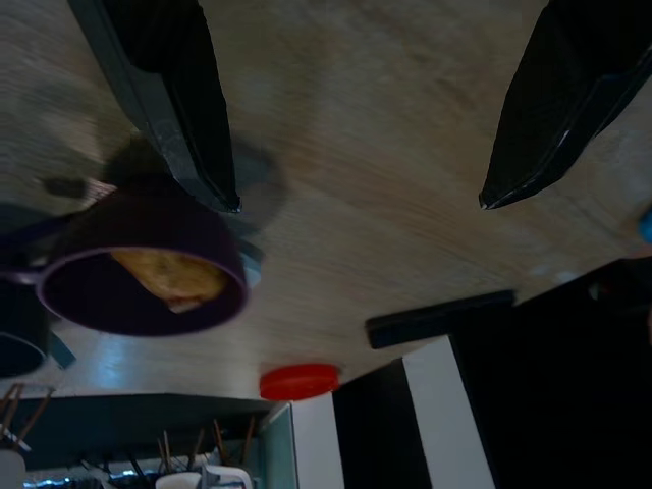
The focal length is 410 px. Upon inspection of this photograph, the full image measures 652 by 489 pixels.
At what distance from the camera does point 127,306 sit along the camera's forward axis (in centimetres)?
26.7

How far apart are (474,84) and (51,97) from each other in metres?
0.199

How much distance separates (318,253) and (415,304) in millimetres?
178

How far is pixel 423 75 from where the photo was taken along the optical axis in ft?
0.635

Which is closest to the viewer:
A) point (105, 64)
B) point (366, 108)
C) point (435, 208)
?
point (105, 64)

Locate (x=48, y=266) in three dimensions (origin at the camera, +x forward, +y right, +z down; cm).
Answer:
(20.0, -13.9, 0.8)

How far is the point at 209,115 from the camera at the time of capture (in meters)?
0.083

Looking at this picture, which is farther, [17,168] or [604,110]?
[17,168]

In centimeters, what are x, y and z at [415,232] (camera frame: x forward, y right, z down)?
(32.2, 7.1, -1.5)

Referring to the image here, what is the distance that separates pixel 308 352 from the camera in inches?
21.97

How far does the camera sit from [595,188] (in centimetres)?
30.4

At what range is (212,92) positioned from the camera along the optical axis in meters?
0.085

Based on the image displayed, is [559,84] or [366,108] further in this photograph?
[366,108]

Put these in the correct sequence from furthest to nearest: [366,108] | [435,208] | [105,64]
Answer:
[435,208], [366,108], [105,64]

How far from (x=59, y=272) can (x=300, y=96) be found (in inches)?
6.56

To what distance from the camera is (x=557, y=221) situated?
0.338m

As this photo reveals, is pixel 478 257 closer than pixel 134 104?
No

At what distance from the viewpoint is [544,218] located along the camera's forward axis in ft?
1.082

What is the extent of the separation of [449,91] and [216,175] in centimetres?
15.7

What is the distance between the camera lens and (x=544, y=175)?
83 millimetres

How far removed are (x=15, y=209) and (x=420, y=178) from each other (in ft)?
0.806

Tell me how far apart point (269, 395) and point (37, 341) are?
0.463 m

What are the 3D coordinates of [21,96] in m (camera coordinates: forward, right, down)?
(0.175, -0.134, -0.069)
